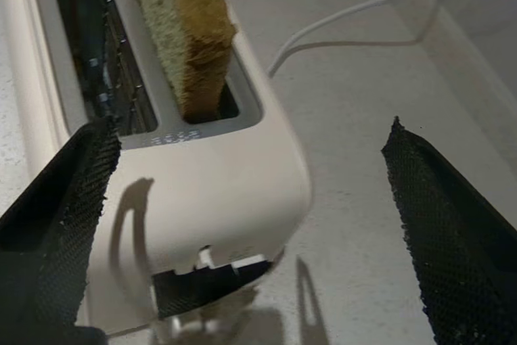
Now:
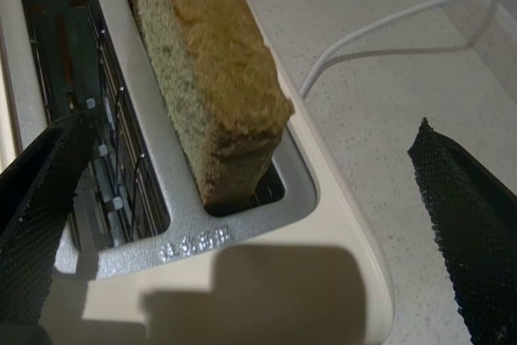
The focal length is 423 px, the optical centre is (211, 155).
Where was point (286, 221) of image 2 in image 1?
[239, 127]
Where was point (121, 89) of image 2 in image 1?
[122, 41]
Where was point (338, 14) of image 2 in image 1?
[304, 9]
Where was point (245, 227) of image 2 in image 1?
[210, 130]
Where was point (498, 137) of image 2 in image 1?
[436, 117]
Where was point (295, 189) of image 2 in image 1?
[246, 109]
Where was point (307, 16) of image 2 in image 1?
[277, 9]
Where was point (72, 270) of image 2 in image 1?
hidden
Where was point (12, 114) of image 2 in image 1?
[49, 48]
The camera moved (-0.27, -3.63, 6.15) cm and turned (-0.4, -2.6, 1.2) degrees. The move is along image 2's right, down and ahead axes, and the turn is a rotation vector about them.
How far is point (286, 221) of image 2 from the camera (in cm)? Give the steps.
Match in image 1: (239, 127)
Lens distortion: small
With the camera's turn undone = (239, 127) rotated by (0.4, 2.6, -1.2) degrees = (258, 123)
Shift in y = 123 − 221 = -98 px
Pixels from centre = 123 − 155 = -32 px
Depth = (focal length × move down − pixels from centre × move ahead) ÷ shift = (423 × (-3.63) − (-32) × 6.15) ÷ (-98) = (-1535.49 − (-196.8)) ÷ (-98) = -1338.69 ÷ (-98) = 13.7 cm
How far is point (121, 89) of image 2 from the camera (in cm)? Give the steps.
Match in image 1: (122, 41)
Lens distortion: small
With the camera's turn undone = (122, 41) rotated by (0.4, 2.6, -1.2) degrees = (139, 40)
Shift in y = 40 − 89 = -49 px
Pixels from centre = 40 − 155 = -115 px
Depth = (focal length × move down − pixels from centre × move ahead) ÷ shift = (423 × (-3.63) − (-115) × 6.15) ÷ (-49) = (-1535.49 − (-707.25)) ÷ (-49) = -828.24 ÷ (-49) = 16.9 cm
